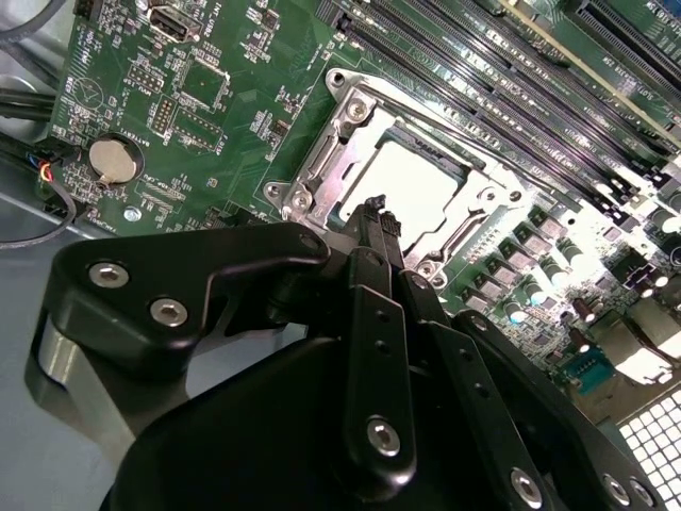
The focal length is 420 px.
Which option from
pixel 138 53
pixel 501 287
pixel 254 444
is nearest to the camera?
pixel 254 444

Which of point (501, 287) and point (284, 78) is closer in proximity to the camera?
point (284, 78)

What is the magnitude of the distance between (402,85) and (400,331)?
112 millimetres

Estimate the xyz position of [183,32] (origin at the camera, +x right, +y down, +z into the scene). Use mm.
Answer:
(-55, -78, 147)

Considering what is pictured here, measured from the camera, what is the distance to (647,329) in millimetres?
207

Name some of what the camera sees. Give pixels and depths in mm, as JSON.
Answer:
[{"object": "cover", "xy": [351, 134], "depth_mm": 175}]

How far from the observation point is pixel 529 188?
18.9 centimetres

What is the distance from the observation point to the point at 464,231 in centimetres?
19.5

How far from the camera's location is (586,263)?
0.678 feet

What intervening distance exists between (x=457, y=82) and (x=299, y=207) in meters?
0.082

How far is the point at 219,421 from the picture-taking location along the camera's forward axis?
64 mm

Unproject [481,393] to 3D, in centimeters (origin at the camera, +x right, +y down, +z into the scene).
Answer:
(2.9, 2.9, 8.6)

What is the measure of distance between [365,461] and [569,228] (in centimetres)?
17.9

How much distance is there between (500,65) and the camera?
0.521ft

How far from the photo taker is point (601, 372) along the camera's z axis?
0.761 feet

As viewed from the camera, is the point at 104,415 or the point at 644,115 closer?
the point at 104,415

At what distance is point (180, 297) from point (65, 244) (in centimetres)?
14.9

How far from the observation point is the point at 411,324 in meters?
0.109
